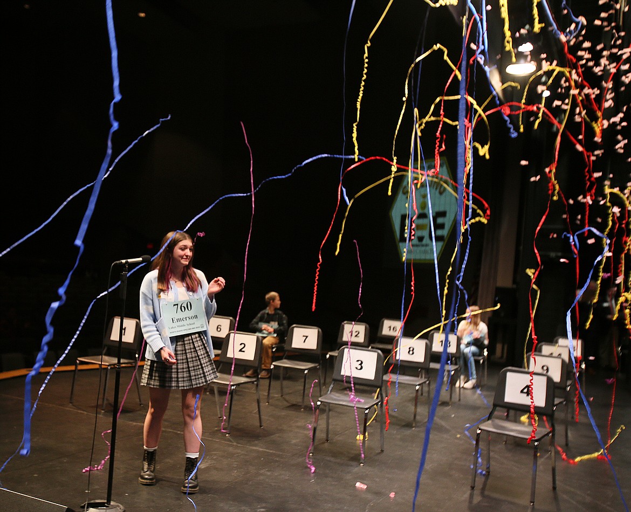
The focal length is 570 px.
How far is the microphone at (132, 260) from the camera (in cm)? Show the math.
Edge pixels: (114, 262), (151, 259)
True span across the view ≈ 17.9 cm
Apparent span = √((151 - 114)² + (262 - 259)²) = 37 px
Depth = focal length · true span / apparent span = 570 · 17.9 / 37 = 275.8 cm
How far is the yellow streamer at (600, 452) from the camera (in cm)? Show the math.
Edge pixels: (575, 463), (625, 427)
True span across the view ≈ 47.4 cm
Apparent span = √((625 - 575)² + (463 - 427)²) = 62 px
Depth = focal length · true span / apparent span = 570 · 47.4 / 62 = 435.8 cm
